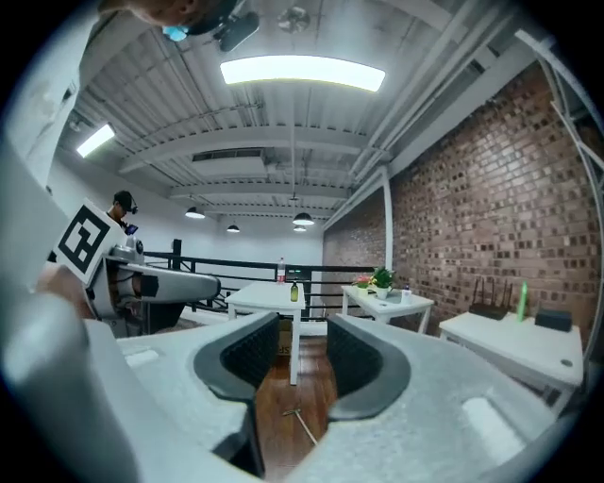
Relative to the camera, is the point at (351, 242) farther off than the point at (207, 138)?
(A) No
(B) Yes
(B) Yes
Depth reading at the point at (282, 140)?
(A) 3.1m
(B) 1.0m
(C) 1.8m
(C) 1.8m
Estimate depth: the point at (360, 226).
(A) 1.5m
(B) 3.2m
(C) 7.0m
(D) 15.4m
(B) 3.2m
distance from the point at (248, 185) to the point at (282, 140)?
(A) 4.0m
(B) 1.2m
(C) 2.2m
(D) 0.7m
(C) 2.2m
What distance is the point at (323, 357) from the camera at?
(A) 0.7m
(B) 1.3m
(B) 1.3m
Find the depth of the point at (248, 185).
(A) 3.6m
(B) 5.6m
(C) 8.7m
(A) 3.6m
